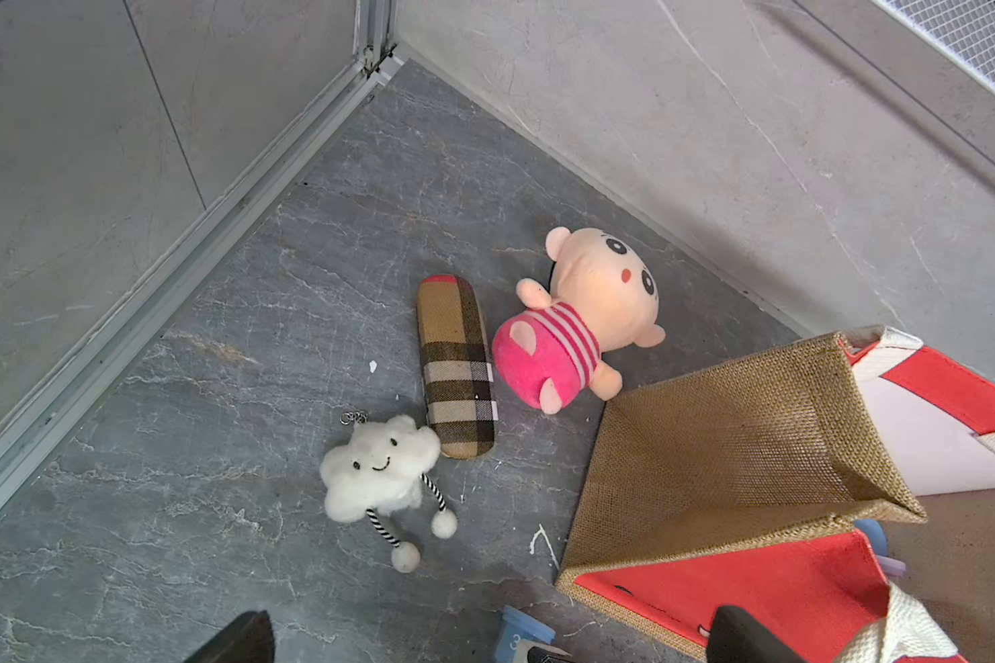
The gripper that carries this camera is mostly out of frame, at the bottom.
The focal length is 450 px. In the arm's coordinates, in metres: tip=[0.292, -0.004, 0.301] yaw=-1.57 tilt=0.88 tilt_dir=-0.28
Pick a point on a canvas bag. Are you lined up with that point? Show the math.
Canvas bag: pixel (741, 460)
Where the gripper would land if lowered straight down: (376, 590)
Gap right in the picture ≈ 0.225 m
Gap up in the picture ≈ 0.078 m
Picture right, in the arm's axes = (cos(yaw), sin(yaw)) = (cos(-1.57), sin(-1.57)) = (0.001, -1.000)
Picture up, in the arm's axes = (-sin(yaw), cos(yaw)) = (1.000, 0.001)
Move = gap right × picture right + gap up × picture up = 0.225 × (0.001, -1.000) + 0.078 × (1.000, 0.001) = (0.078, -0.225) m
Goal = tip + move = (0.292, -0.004) + (0.078, -0.225) = (0.370, -0.229) m
Length of the move = √(0.078² + (-0.225)²) = 0.238 m
Lined up (within 0.02 m)? 0.238 ≥ 0.02, so no
